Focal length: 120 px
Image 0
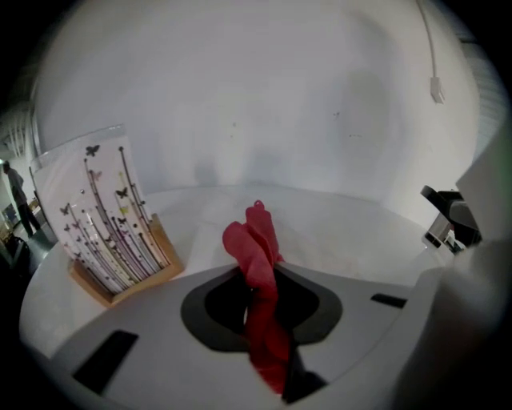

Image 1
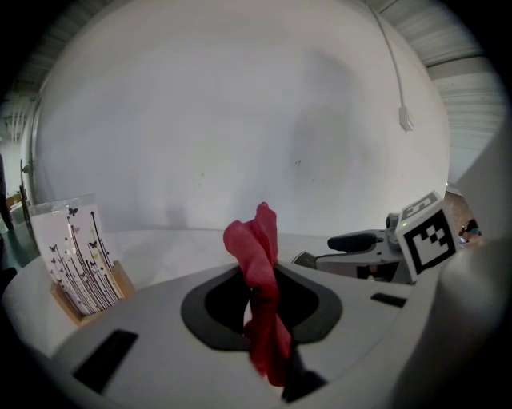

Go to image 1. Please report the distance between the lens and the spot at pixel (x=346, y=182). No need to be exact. 13 inches
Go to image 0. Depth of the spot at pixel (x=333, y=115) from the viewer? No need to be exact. 9 inches
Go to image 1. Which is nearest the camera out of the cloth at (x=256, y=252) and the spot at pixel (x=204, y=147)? the cloth at (x=256, y=252)
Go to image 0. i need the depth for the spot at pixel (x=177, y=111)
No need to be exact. 9 inches
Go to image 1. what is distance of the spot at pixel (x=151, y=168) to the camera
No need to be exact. 10 inches
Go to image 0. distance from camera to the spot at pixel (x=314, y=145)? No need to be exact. 11 inches
